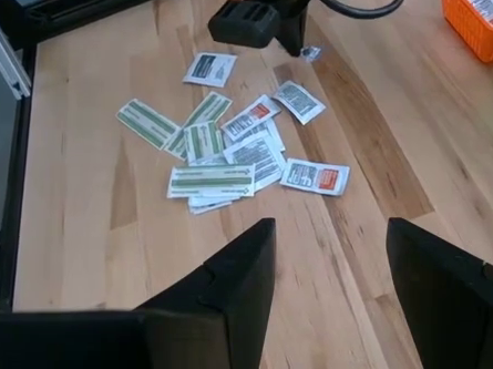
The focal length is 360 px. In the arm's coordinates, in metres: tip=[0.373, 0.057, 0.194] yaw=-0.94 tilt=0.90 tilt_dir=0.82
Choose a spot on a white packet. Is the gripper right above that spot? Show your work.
White packet: at (311, 176)
Spot straight below the gripper: (374, 318)
Gap right in the picture ≈ -0.047 m
Gap up in the picture ≈ 0.129 m
Picture right, in the arm's axes = (cos(yaw), sin(yaw)) = (cos(-0.94), sin(-0.94)) = (0.590, -0.808)
Picture up, in the arm's axes = (-sin(yaw), cos(yaw)) = (0.808, 0.590)
Move = gap right × picture right + gap up × picture up = -0.047 × (0.590, -0.808) + 0.129 × (0.808, 0.590) = (0.077, 0.114) m
New position = tip + move = (0.373, 0.057) + (0.077, 0.114) = (0.450, 0.171) m
Length of the move = √(0.077² + 0.114²) = 0.138 m
Lined up (within 0.02 m)? 0.138 ≥ 0.02, so no
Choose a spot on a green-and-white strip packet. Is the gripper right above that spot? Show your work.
Green-and-white strip packet: at (139, 118)
Spot straight below the gripper: (374, 318)
Gap right in the picture ≈ -0.253 m
Gap up in the picture ≈ 0.225 m
Picture right, in the arm's axes = (cos(yaw), sin(yaw)) = (cos(-0.94), sin(-0.94)) = (0.590, -0.808)
Picture up, in the arm's axes = (-sin(yaw), cos(yaw)) = (0.808, 0.590)
Move = gap right × picture right + gap up × picture up = -0.253 × (0.590, -0.808) + 0.225 × (0.808, 0.590) = (0.033, 0.337) m
New position = tip + move = (0.373, 0.057) + (0.033, 0.337) = (0.406, 0.394) m
Length of the move = √(0.033² + 0.337²) = 0.339 m
Lined up (within 0.02 m)? 0.339 ≥ 0.02, so no
